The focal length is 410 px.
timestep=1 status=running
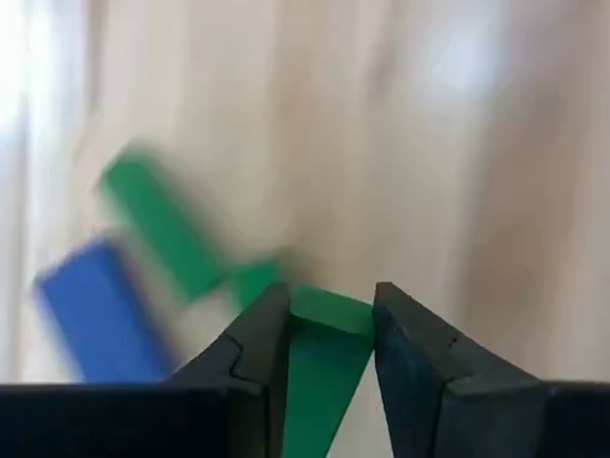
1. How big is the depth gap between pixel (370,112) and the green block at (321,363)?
roughly 0.076 m
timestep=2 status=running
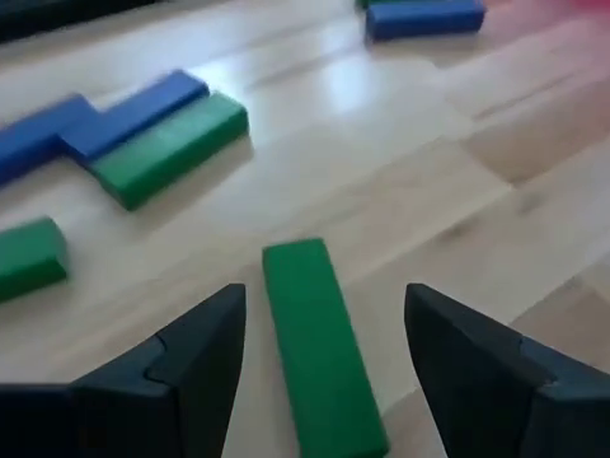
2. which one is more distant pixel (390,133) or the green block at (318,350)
pixel (390,133)
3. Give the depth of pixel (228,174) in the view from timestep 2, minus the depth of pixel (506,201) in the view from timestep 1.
0.033 m
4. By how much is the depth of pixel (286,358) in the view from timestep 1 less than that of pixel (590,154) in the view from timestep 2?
0.123 m
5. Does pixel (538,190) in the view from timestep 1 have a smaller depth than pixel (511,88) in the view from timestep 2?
yes
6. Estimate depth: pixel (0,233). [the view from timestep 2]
roughly 0.156 m
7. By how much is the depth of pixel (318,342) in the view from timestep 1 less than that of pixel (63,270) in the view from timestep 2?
0.059 m
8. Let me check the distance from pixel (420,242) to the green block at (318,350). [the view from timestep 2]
roughly 0.071 m
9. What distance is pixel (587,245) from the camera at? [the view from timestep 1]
roughly 0.162 m
